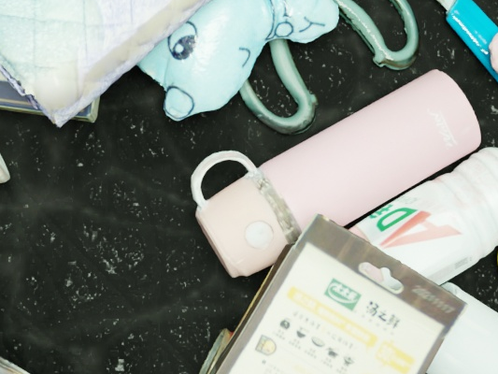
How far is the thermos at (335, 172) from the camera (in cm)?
59.3
